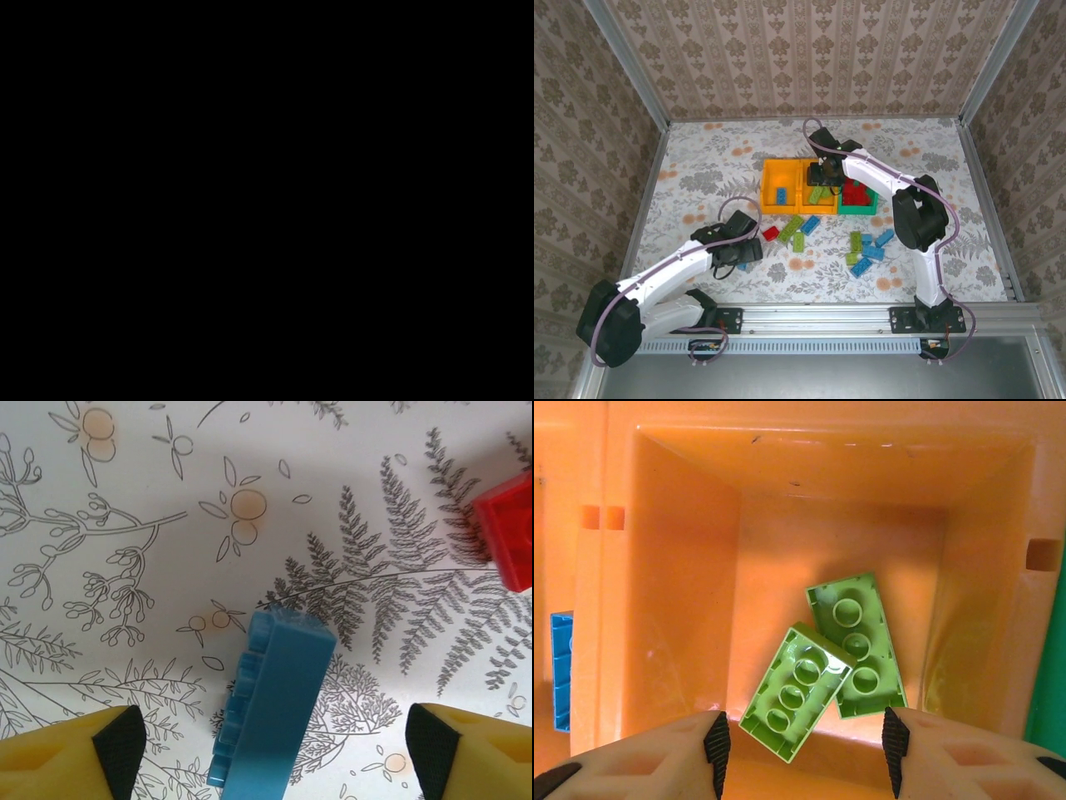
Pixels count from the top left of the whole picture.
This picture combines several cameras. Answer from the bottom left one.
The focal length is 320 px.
up/down move to align with the red studded plastic brick seen at column 508, row 526 (tool frame): 0.049 m up
forward end effector travel left to the red studded plastic brick seen at column 508, row 526: 0.032 m
range to the blue studded plastic brick seen at column 274, row 704 from gripper tips: 0.004 m
the red studded plastic brick seen at column 508, row 526 left/right from fingers: 0.074 m to the right
